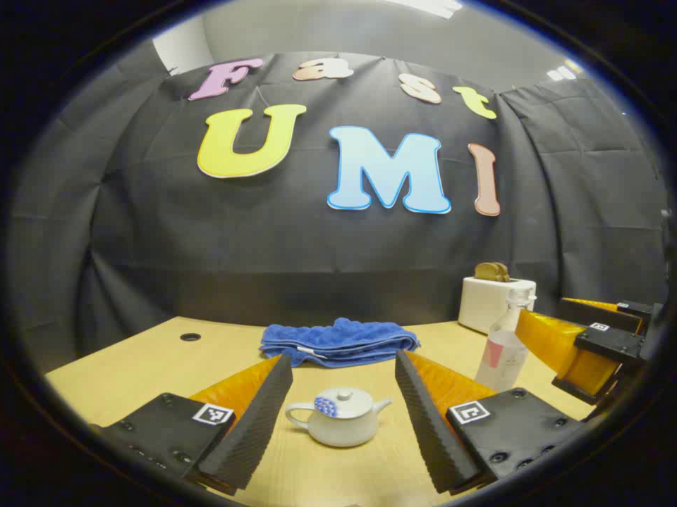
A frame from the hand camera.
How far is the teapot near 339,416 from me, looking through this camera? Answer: Around 15.0 centimeters.
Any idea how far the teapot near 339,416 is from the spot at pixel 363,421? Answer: Approximately 2.6 centimeters.
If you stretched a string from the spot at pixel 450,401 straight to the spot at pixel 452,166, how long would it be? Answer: Approximately 75.8 centimeters.
